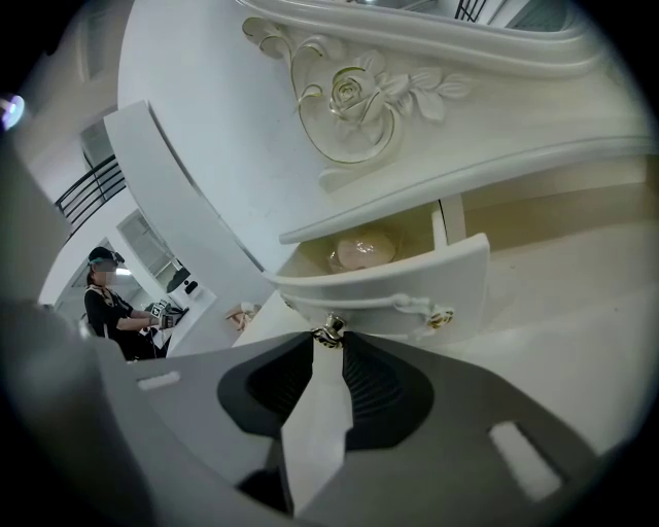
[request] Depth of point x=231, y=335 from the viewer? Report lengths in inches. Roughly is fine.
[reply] Somewhere near 25 inches.
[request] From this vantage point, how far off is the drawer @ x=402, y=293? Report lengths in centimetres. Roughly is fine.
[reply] The camera is 9 centimetres from the drawer @ x=402, y=293.
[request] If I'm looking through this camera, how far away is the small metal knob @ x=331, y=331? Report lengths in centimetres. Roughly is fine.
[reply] Depth: 11 centimetres.
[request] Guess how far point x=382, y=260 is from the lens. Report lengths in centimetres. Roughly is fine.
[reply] Point x=382, y=260 sits about 14 centimetres away.
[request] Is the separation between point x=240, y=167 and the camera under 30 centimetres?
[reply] No
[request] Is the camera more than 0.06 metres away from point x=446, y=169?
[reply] Yes
